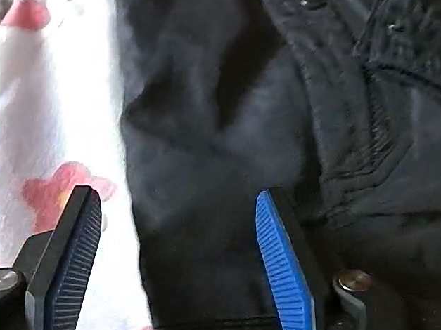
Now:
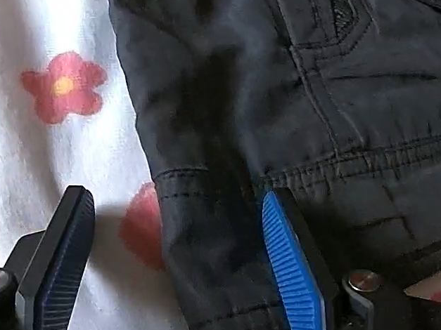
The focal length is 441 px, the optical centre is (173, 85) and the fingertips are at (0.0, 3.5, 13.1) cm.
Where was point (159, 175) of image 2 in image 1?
[157, 327]
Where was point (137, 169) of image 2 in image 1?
[136, 312]
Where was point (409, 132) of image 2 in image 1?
[432, 277]
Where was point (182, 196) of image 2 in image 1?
out of view
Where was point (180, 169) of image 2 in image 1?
[179, 324]
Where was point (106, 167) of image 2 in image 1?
[104, 304]
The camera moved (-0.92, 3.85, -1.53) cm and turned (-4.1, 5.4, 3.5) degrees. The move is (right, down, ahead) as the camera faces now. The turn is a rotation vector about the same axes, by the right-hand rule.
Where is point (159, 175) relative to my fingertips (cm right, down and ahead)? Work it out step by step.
In image 1: (157, 327)
Lens distortion: too large to triangulate
Depth ~ 14.4 cm
Right of the camera = (x - centre x) * depth / focal length = (159 - 173) * 14.4 / 441 = -0.5 cm
Down from the camera = (y - centre y) * depth / focal length = (175 - 85) * 14.4 / 441 = 2.9 cm
Offset = (right, down, depth) - fingertips = (-0.5, 2.9, 14.4) - (0.0, 3.5, 13.1) = (-0.5, -0.6, 1.3) cm
If I closed now, would that point be between the fingertips? maybe
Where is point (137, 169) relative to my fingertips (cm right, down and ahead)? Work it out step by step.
In image 1: (136, 312)
Lens distortion: too large to triangulate
Depth ~ 15.7 cm
Right of the camera = (x - centre x) * depth / focal length = (137 - 173) * 15.7 / 441 = -1.3 cm
Down from the camera = (y - centre y) * depth / focal length = (169 - 85) * 15.7 / 441 = 3.0 cm
Offset = (right, down, depth) - fingertips = (-1.3, 3.0, 15.7) - (0.0, 3.5, 13.1) = (-1.3, -0.5, 2.6) cm
If I closed now, would that point be between the fingertips? no
